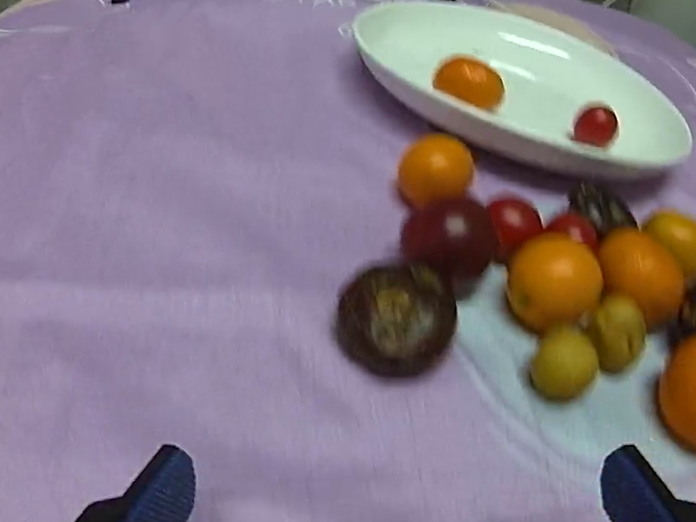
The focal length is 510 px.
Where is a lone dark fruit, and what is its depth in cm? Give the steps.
Location: (397, 319)
Edges: (335, 320), (456, 320)
Apparent size = 456 - 335 = 121 px
True size ≈ 4.1 cm
Depth = focal length * true size / apparent size = 510 * 4.1 / 121 = 17.3 cm
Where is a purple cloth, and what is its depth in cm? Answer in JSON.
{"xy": [61, 274], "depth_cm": 17.3}
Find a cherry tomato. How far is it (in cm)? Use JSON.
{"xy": [595, 124], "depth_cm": 29.3}
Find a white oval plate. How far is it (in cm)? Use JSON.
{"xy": [547, 57], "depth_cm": 41.1}
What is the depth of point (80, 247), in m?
0.184
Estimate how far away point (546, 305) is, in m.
0.190
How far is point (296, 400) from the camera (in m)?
0.162
